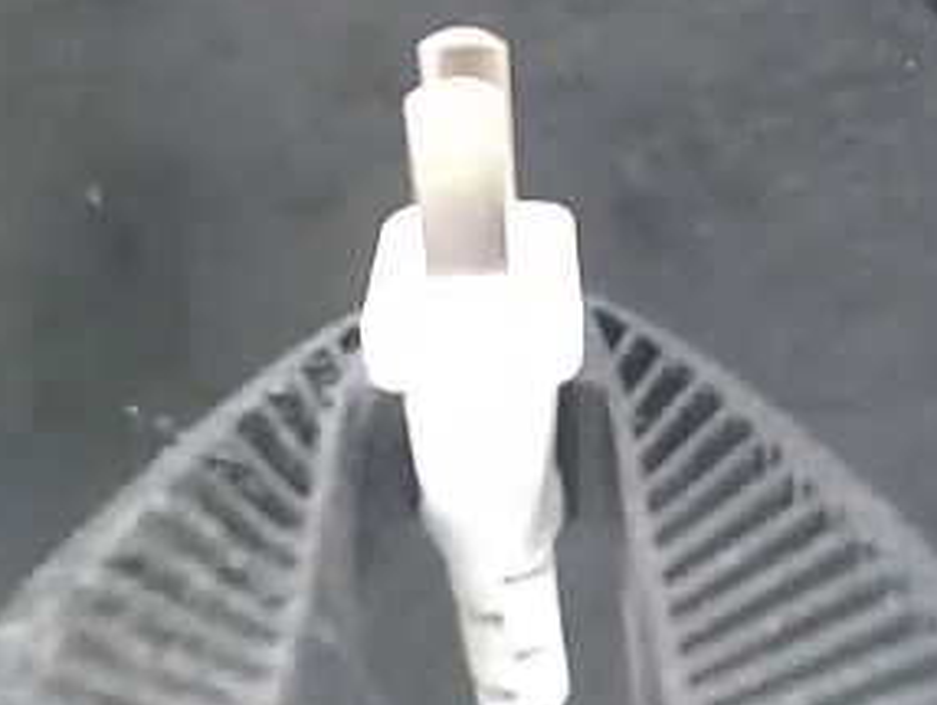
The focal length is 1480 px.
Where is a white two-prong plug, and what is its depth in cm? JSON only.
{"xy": [473, 306], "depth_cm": 11.8}
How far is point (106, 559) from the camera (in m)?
0.094
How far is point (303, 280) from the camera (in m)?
0.189
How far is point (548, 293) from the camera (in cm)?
11.9
